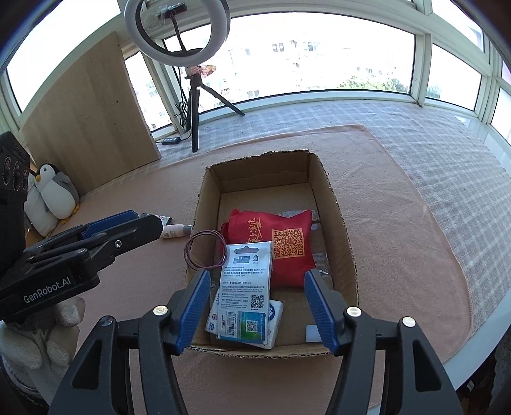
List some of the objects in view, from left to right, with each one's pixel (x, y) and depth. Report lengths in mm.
1. white tube: [174, 230]; 301 mm
2. black tripod: [192, 121]; 421 mm
3. white blue package: [244, 289]; 196 mm
4. cardboard box: [275, 183]; 325 mm
5. white blue package: [276, 309]; 191 mm
6. red fabric pouch: [293, 257]; 210 mm

